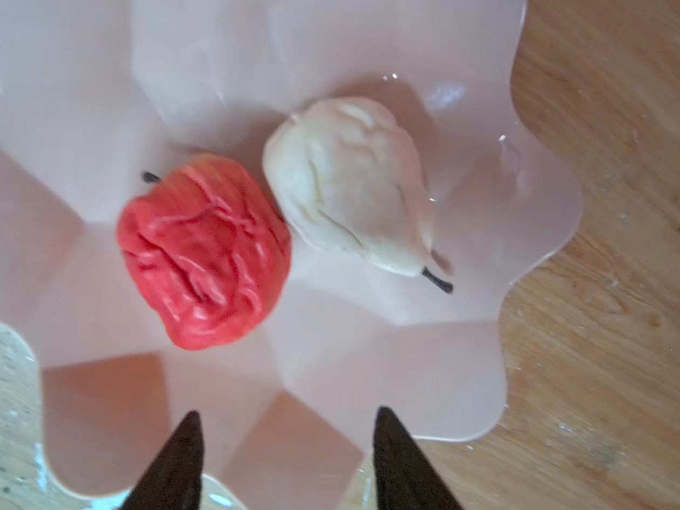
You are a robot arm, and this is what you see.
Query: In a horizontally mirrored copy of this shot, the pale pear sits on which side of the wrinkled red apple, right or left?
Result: left
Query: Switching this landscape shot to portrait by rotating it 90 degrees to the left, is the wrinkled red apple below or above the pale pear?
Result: below
